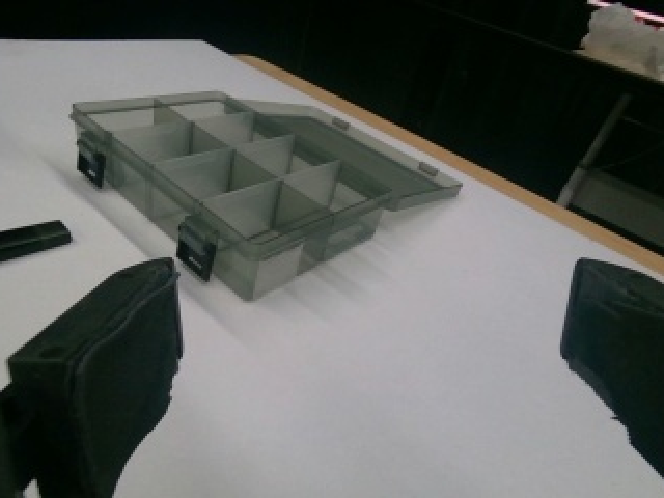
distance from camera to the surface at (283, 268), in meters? It's roughly 0.259 meters from the lens.
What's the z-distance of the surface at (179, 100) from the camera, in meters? Looks like 0.373 meters.
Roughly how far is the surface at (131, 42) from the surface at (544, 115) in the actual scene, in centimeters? The distance is about 159.4 centimeters.
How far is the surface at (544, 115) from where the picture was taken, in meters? Close to 1.735 meters.
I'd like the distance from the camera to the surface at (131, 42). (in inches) Around 23.5 inches.
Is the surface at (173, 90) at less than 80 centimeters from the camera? yep
